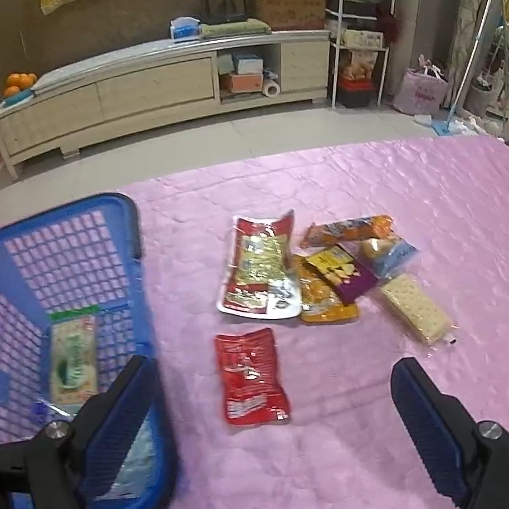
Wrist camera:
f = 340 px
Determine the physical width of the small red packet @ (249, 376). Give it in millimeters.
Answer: 51 mm
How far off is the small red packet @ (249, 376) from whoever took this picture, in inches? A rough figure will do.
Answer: 11 in
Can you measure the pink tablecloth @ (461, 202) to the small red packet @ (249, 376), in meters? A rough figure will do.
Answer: 0.41 m
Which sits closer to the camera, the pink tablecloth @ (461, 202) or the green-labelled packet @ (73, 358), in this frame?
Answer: the green-labelled packet
